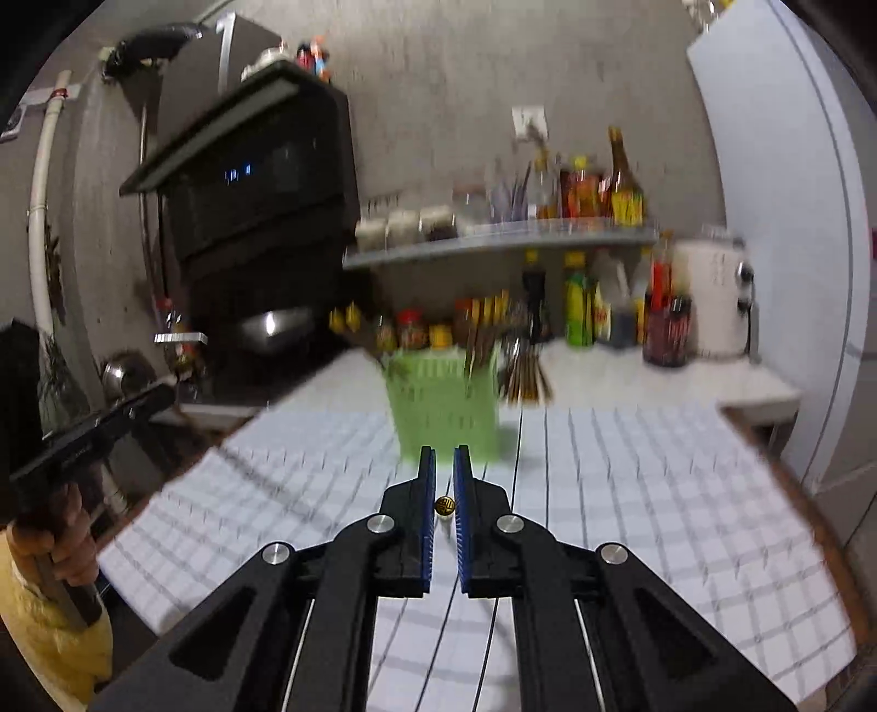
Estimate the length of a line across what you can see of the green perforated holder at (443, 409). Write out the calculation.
True size ≈ 15.1 cm
Edge pixels: (440, 353), (442, 461)
Size in pixels = √((442 − 440)² + (461 − 353)²) = 108 px
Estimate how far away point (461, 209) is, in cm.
75.7
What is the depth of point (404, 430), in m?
0.445
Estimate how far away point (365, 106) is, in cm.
75.3
